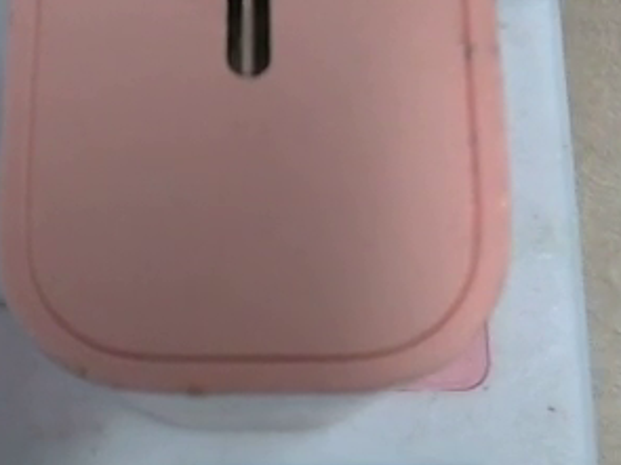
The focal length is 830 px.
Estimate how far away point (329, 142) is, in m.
0.060
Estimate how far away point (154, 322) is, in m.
0.058
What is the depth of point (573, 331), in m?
0.086
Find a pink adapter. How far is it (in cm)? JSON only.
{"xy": [253, 171], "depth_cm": 5.9}
